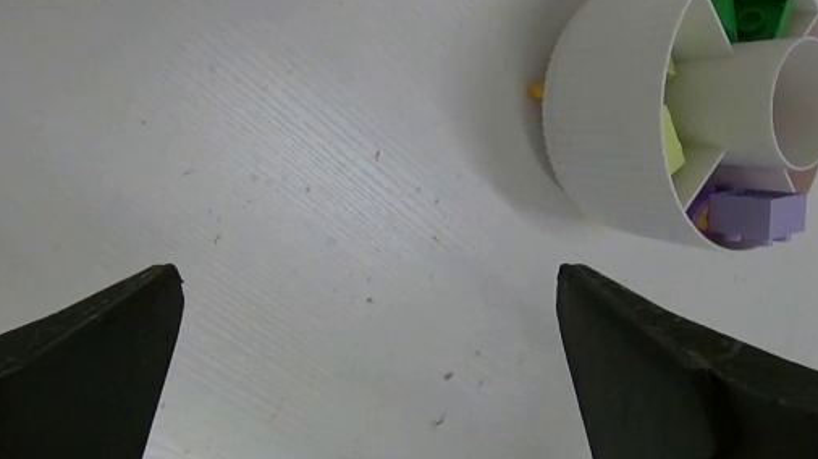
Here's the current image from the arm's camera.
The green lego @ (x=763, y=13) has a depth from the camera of 329 mm.
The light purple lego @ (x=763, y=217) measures 25 mm across.
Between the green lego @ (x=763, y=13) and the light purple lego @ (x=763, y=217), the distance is 114 mm.
